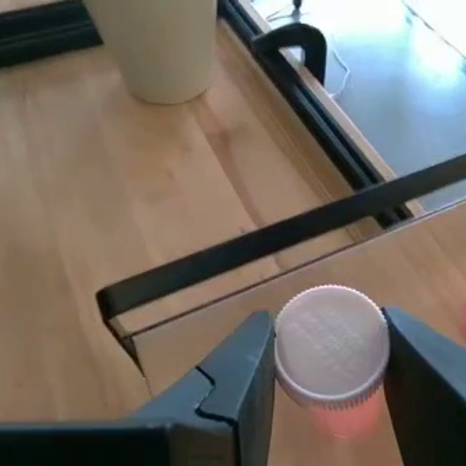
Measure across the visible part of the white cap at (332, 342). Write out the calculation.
Actual size ≈ 2.6 cm
Edges: (332, 286), (332, 408)
Apparent size = 408 − 286 = 122 px
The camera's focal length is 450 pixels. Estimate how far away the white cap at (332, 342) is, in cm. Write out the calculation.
Distance from the camera = focal length × actual size / apparent size = 450 × 2.6 / 122 = 9.6 cm
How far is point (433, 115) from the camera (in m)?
1.812
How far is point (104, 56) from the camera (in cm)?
51.2
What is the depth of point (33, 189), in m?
0.397
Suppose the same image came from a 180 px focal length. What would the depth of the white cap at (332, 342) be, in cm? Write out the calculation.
Distance from the camera = focal length × actual size / apparent size = 180 × 2.6 / 122 = 3.8 cm
